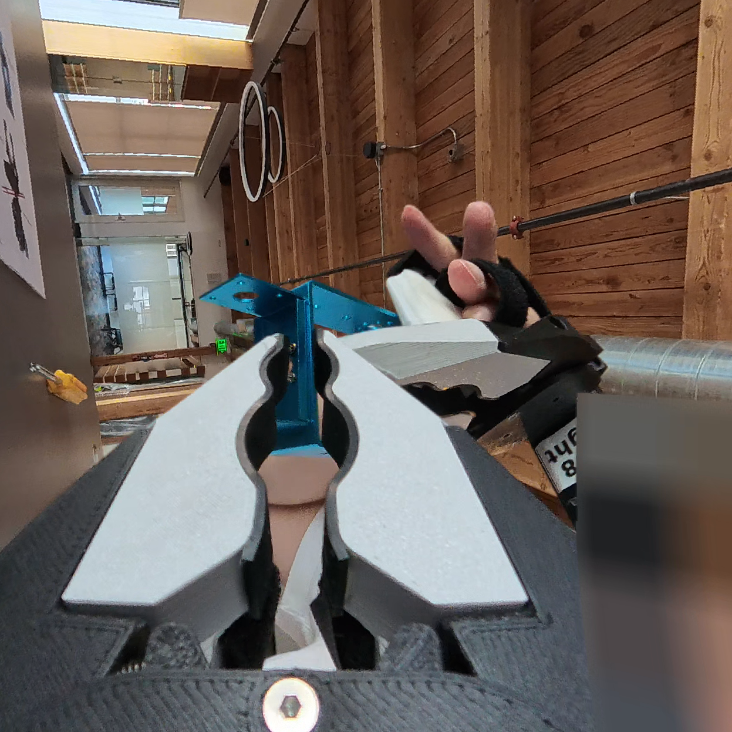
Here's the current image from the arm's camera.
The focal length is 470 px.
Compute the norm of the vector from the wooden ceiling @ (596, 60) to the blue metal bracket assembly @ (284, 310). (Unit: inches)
Looks like 122.9 inches.
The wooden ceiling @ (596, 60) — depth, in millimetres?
2630 millimetres.
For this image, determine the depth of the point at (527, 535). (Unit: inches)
It's about 3.0 inches away.
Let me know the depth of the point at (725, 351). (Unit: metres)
1.635 metres.
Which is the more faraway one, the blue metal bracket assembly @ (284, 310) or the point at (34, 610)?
The blue metal bracket assembly @ (284, 310), it's more distant.
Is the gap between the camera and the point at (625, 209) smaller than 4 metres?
yes
